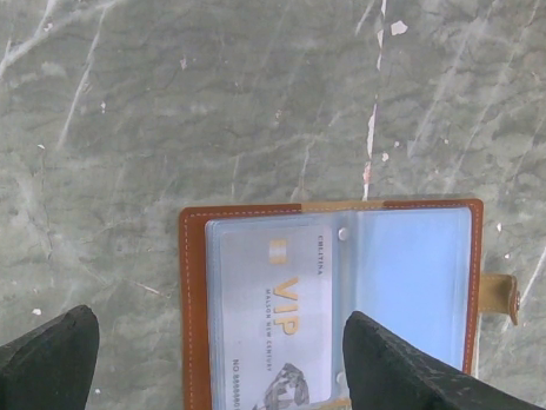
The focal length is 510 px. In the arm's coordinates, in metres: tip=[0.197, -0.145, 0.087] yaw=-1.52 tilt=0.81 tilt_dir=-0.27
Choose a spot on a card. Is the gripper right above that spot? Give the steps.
Card: at (277, 277)
Going straight down, the gripper lands at: (167, 273)
Error right in the image ≈ 0.046 m
Error up in the image ≈ -0.001 m
Image right, in the arm's axes = (cos(yaw), sin(yaw)) = (cos(-1.52), sin(-1.52)) = (0.051, -0.999)
Image up, in the arm's axes = (-sin(yaw), cos(yaw)) = (0.999, 0.051)
Move = error right × image right + error up × image up = 0.046 × (0.051, -0.999) + (-0.001) × (0.999, 0.051) = (0.001, -0.046) m
New position = tip + move = (0.197, -0.145) + (0.001, -0.046) = (0.198, -0.191) m
Distance to move = √(0.001² + (-0.046)²) = 0.046 m
Lined up (within 0.02 m)? 0.046 ≥ 0.02, so no
